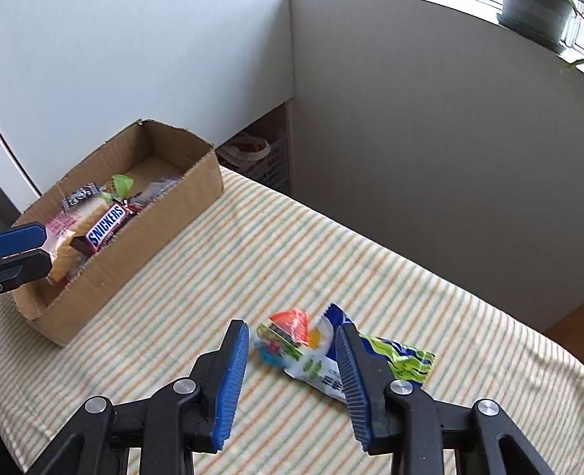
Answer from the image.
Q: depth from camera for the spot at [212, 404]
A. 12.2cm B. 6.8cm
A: B
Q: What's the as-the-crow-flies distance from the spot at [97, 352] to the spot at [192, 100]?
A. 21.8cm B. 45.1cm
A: B
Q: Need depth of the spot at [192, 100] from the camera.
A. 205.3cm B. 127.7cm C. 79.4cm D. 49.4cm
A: D
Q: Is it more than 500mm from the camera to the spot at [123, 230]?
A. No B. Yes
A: A
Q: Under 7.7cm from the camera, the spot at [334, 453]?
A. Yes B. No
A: B
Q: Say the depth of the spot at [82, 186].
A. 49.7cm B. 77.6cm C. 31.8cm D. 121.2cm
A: C
